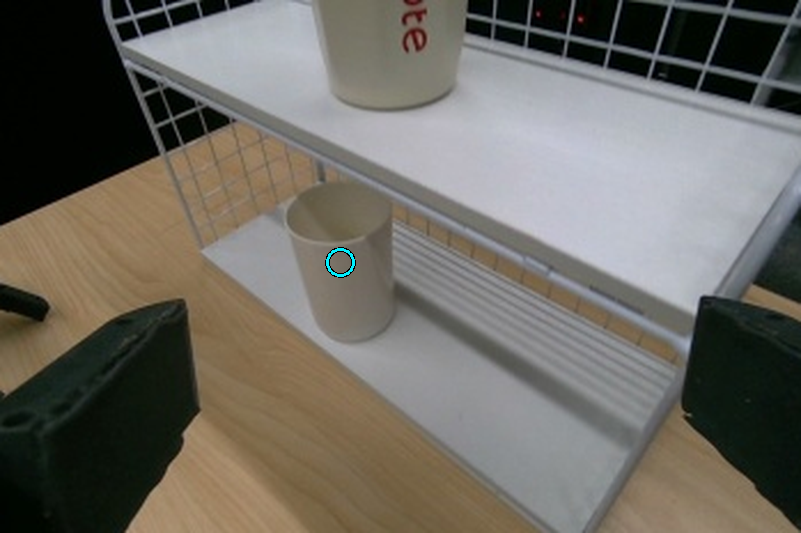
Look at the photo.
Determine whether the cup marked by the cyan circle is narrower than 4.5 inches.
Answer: yes
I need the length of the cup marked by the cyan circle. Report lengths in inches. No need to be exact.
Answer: I'd guess 5 inches.
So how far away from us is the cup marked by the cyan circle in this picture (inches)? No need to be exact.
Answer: 13 inches, roughly.
